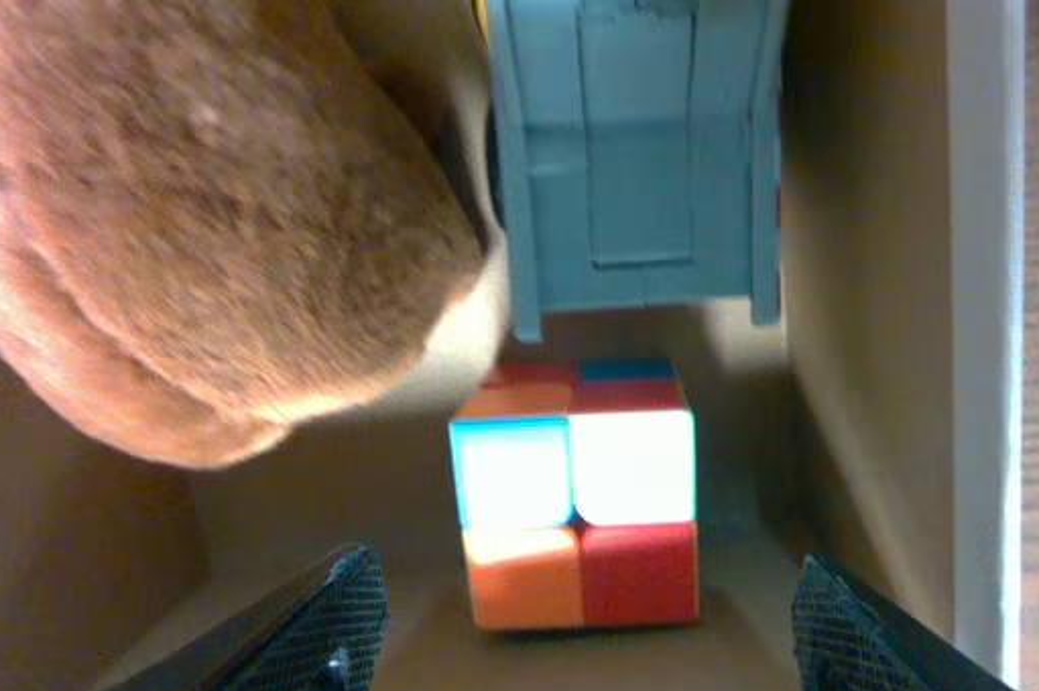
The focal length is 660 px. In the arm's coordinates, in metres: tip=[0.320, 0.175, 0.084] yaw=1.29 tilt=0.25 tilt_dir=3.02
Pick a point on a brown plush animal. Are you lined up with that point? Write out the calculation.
Brown plush animal: at (212, 244)
Going straight down, the gripper lands at: (589, 484)
Error right in the picture ~ -0.055 m
Error up in the picture ~ 0.051 m
Picture right, in the arm's axes = (cos(yaw), sin(yaw)) = (cos(1.29), sin(1.29)) = (0.277, 0.961)
Picture up, in the arm's axes = (-sin(yaw), cos(yaw)) = (-0.961, 0.277)
Move = error right * picture right + error up * picture up = -0.055 * (0.277, 0.961) + 0.051 * (-0.961, 0.277) = (-0.064, -0.039) m
Goal = tip + move = (0.320, 0.175) + (-0.064, -0.039) = (0.256, 0.136) m
Distance to move = sqrt((-0.064)**2 + (-0.039)**2) = 0.075 m
Lined up (within 0.02 m)? 0.075 >= 0.02, so no
